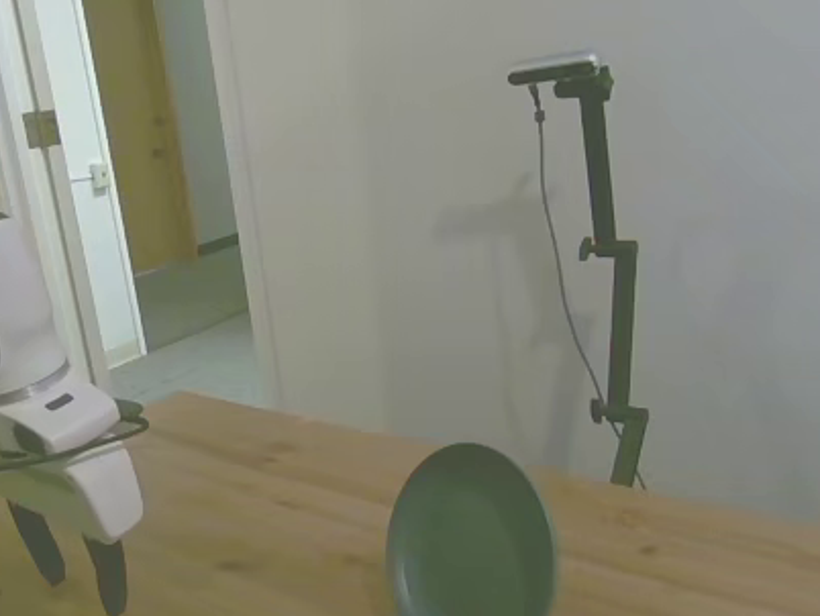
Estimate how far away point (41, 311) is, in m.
0.60
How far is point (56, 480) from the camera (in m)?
0.62
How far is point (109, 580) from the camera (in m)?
0.66
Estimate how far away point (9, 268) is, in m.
0.58
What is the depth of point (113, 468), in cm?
59.9
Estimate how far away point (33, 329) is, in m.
0.60
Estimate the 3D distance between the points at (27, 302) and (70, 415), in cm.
8.9
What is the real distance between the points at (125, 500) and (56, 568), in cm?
17.8
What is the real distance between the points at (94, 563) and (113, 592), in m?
0.04
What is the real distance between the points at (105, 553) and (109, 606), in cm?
5.5
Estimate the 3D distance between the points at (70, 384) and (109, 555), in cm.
14.6
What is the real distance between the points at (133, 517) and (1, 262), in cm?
21.5
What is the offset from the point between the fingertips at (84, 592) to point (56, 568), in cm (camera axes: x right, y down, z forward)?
-3.2, -1.4, 2.2
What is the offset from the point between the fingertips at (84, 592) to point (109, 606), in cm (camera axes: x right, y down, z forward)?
3.1, -0.3, -4.0
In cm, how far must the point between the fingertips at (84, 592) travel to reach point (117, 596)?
5.2
